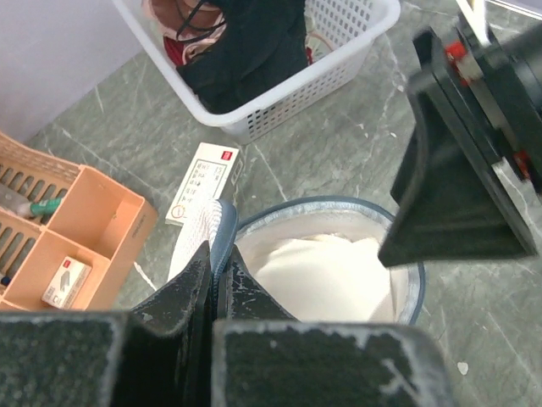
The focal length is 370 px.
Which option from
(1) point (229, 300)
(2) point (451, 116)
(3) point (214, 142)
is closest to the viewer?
(1) point (229, 300)

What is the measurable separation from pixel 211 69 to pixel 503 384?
1.448ft

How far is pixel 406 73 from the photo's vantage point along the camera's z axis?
0.505 metres

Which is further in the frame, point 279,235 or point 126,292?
point 126,292

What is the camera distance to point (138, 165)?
0.501 metres

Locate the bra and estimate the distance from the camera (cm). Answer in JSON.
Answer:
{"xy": [319, 275], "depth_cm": 29.8}

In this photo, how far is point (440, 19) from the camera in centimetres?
54.0

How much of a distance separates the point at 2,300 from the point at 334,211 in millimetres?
330

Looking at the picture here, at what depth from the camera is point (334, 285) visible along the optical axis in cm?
29.4

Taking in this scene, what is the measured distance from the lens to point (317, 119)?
49.3cm

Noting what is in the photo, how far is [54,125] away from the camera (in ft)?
1.844

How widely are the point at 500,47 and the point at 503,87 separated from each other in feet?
0.052

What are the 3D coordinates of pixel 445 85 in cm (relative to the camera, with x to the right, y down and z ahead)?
(6.9, -4.7, 15.1)

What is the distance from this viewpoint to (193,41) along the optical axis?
0.481m

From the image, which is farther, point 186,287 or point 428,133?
point 428,133

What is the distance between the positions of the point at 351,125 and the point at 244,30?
181 mm

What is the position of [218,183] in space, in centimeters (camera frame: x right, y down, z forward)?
(-6.3, -2.3, 42.8)

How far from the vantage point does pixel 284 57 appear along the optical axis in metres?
0.454
